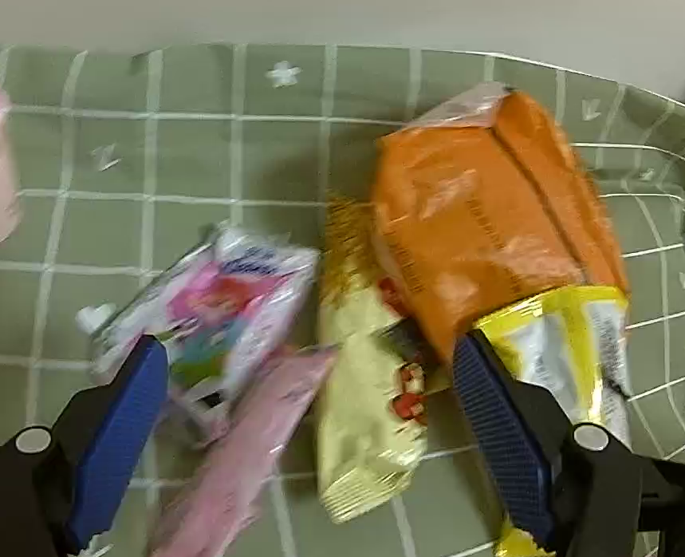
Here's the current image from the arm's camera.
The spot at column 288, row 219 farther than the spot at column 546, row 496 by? Close to 20 cm.
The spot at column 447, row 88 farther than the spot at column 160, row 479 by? Close to 10 cm.
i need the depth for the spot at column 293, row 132 I'd say 26 cm.
